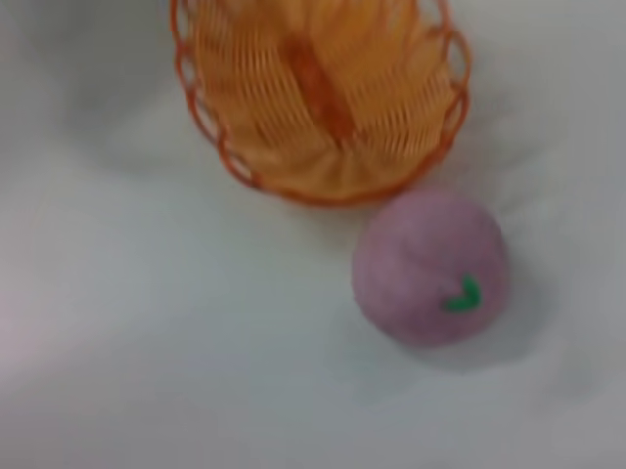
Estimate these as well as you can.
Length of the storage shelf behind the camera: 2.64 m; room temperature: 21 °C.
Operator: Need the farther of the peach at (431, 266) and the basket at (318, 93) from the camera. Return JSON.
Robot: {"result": "basket"}
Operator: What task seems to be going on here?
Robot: The robot or gripper seems to be moving the pink item into or out of the basket.
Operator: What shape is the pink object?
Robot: Round, like a ball
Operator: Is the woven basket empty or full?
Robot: The part of the basket in view looks empty, apart from a reddish-brown strip across its bottom.
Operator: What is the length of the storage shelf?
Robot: 2.64 m
